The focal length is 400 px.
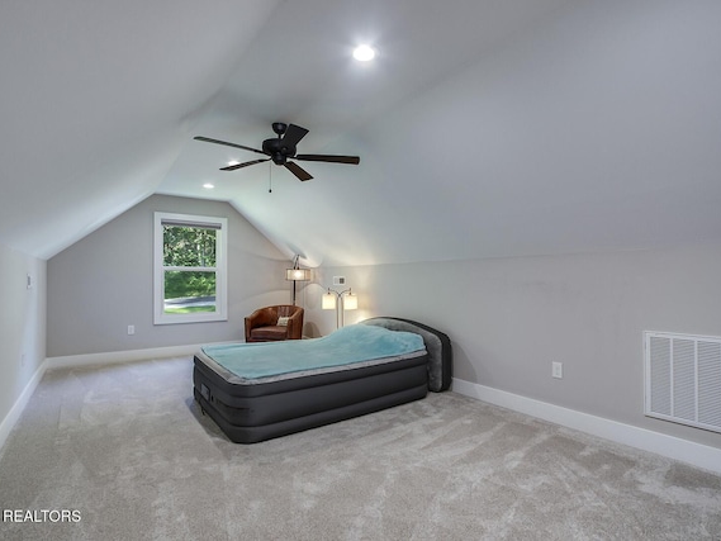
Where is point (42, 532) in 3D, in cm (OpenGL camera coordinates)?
(-146, -120, -186)

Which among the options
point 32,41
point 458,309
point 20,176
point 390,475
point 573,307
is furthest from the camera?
point 458,309

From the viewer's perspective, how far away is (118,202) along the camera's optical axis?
4.42 m

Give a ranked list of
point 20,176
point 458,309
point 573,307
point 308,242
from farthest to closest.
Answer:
1. point 308,242
2. point 458,309
3. point 573,307
4. point 20,176

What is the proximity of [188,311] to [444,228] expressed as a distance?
4518mm

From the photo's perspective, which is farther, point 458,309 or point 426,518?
point 458,309

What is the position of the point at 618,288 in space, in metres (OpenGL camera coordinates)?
(1.87, -0.13, -2.82)

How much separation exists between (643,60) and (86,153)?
9.18 feet

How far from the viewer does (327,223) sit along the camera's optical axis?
5088mm

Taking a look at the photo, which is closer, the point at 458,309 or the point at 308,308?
the point at 458,309

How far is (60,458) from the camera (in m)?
2.64

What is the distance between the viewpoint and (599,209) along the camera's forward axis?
8.66 feet

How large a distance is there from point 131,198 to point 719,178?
5.41 metres

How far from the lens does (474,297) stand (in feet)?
12.7

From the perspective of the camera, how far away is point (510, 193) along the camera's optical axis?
2936 millimetres

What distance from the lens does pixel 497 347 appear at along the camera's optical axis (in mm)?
3651

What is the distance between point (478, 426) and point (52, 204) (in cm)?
342

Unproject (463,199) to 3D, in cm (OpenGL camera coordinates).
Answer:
(85, 59, -326)

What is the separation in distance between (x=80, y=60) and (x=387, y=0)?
125cm

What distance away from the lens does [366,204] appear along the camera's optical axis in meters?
4.16

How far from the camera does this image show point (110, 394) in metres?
4.09

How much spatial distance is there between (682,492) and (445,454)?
1.28m
